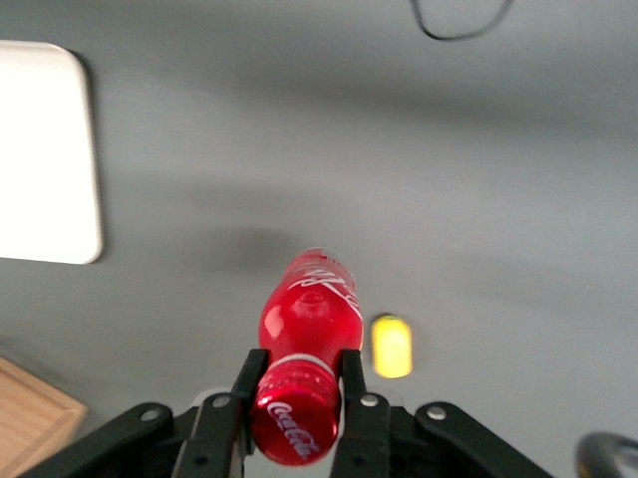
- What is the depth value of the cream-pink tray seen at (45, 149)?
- It's about 47.3 cm away.
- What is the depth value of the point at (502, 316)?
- It's about 48.8 cm away.
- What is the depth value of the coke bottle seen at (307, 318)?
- It's about 15.0 cm away.
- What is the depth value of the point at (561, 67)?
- It's about 40.7 cm away.
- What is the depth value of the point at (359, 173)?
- It's about 45.4 cm away.
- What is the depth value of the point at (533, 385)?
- It's about 51.2 cm away.
